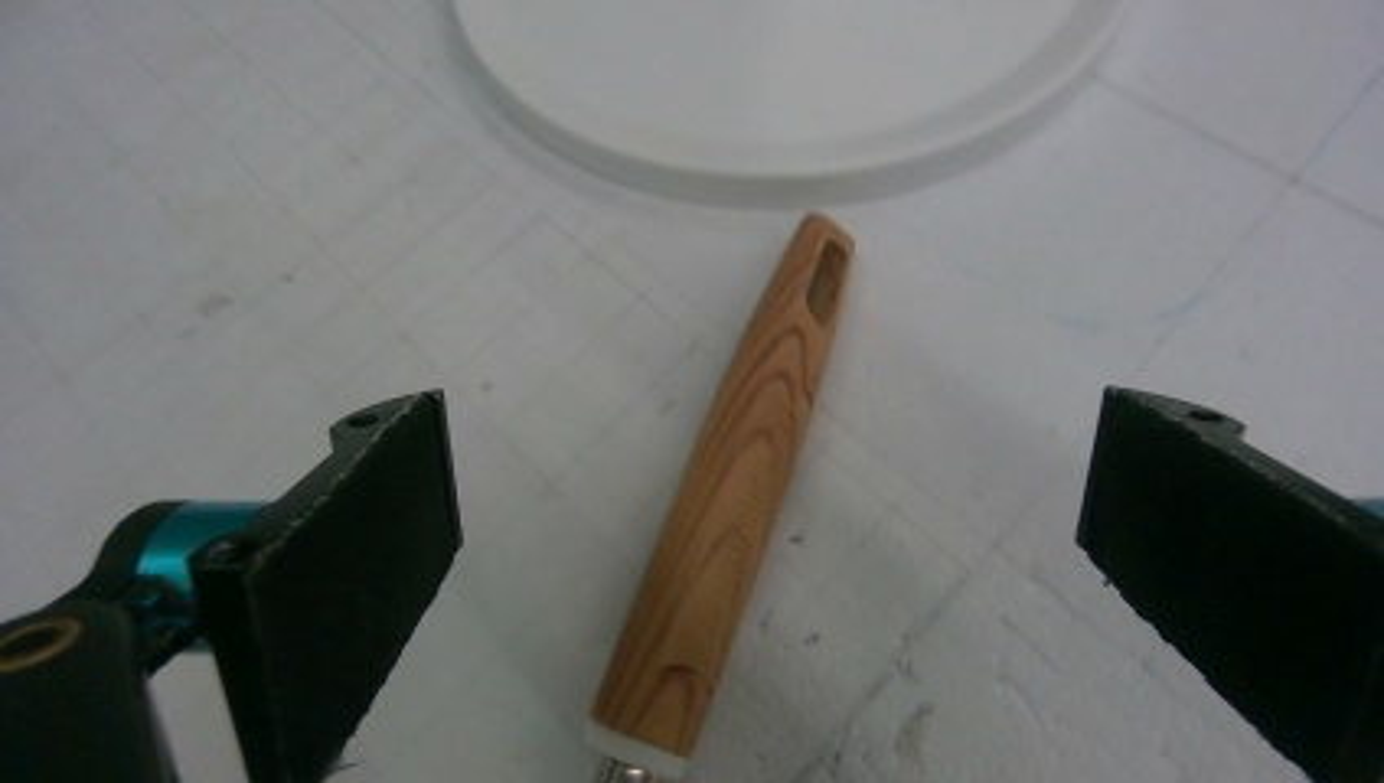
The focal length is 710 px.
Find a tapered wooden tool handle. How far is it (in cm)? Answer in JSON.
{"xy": [651, 709], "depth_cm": 11.9}
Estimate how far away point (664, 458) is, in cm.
15.5
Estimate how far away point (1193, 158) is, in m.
0.18
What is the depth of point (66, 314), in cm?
18.9
